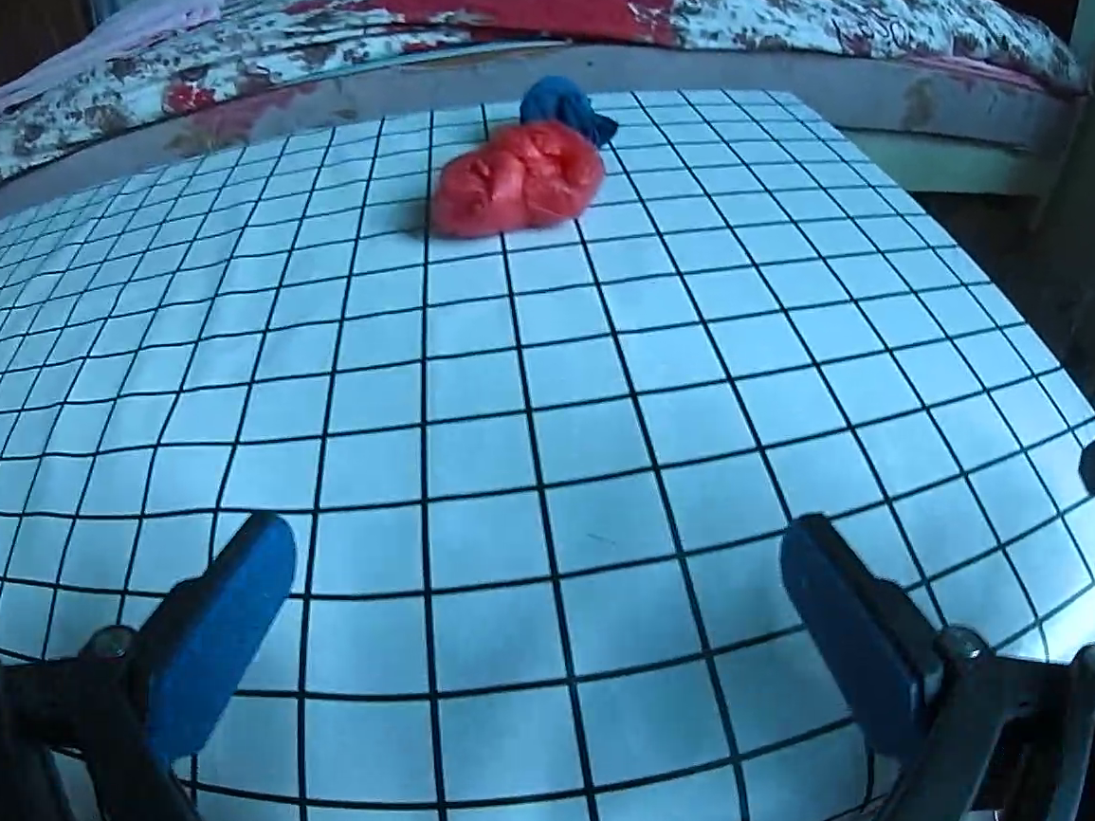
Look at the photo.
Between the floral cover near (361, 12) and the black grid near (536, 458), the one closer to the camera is the black grid.
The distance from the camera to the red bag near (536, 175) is 31 cm.
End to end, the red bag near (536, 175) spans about 10 cm.
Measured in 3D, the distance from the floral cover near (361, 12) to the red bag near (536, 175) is 36 cm.
